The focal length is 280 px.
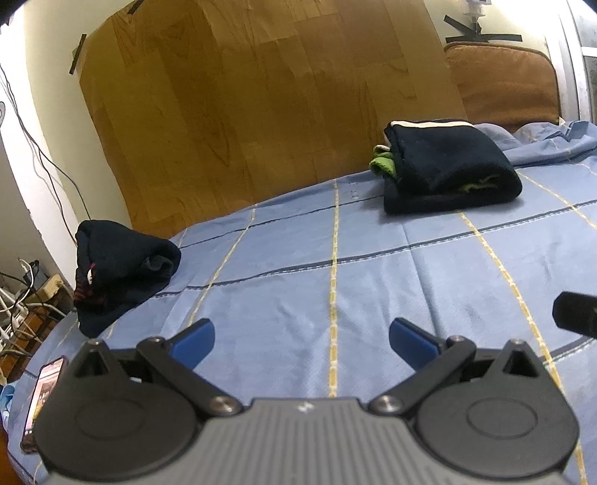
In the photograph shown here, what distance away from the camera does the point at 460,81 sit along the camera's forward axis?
0.402 meters

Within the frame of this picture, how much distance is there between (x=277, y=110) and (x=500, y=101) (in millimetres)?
466

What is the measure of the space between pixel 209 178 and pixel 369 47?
1.360ft

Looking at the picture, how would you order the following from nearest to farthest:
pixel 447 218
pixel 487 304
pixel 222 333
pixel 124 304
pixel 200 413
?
pixel 200 413 < pixel 487 304 < pixel 222 333 < pixel 447 218 < pixel 124 304

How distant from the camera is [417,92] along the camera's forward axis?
0.428 meters

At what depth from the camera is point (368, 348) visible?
18.7 centimetres

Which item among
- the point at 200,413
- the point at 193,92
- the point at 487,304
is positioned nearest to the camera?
the point at 200,413

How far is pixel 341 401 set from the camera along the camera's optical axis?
0.199ft

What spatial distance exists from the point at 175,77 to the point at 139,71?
0.344ft

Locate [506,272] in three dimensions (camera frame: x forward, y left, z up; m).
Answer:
(0.193, -0.172, -0.013)

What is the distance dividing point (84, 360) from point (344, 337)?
174mm

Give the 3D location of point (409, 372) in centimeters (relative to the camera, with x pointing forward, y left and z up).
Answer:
(15.9, -6.7, -7.4)

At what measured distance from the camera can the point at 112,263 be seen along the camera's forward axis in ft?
1.034

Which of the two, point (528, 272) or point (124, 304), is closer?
point (528, 272)

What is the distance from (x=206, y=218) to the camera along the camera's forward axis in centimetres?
57.3

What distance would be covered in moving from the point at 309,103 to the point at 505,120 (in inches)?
16.30

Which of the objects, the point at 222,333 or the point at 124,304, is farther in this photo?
the point at 124,304

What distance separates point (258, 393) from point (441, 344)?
141 mm

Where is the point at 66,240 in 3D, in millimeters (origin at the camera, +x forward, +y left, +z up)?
(532, 631, 43)

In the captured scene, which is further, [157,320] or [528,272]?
[157,320]

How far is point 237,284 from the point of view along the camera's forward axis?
322 millimetres

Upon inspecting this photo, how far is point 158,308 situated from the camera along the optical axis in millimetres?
325

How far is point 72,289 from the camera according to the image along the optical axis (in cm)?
53.7
